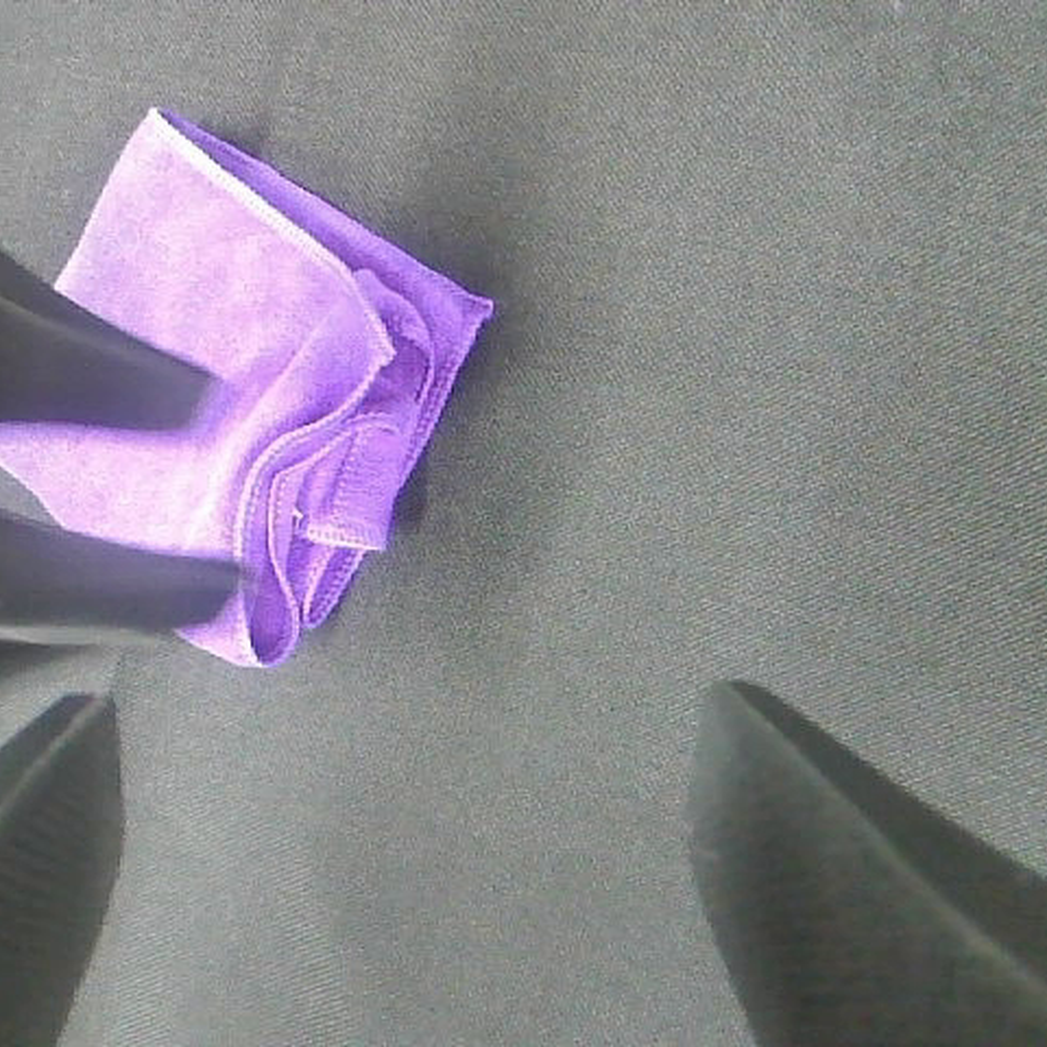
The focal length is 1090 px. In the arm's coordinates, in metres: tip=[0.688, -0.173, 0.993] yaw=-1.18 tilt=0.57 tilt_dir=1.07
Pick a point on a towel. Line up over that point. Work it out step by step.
Towel: at (334, 339)
Going straight down, the gripper lands at: (664, 633)
Gap right in the picture ≈ -0.104 m
Gap up in the picture ≈ 0.097 m
Picture right, in the arm's axes = (cos(yaw), sin(yaw)) = (cos(-1.18), sin(-1.18)) = (0.381, -0.925)
Picture up, in the arm's axes = (-sin(yaw), cos(yaw)) = (0.925, 0.381)
Move = gap right * picture right + gap up * picture up = -0.104 * (0.381, -0.925) + 0.097 * (0.925, 0.381) = (0.050, 0.133) m
New position = tip + move = (0.688, -0.173) + (0.050, 0.133) = (0.738, -0.040) m
Distance to move = sqrt(0.050^2 + 0.133^2) = 0.142 m
Lined up before moving (within 0.02 m)? 0.142 >= 0.02, so no
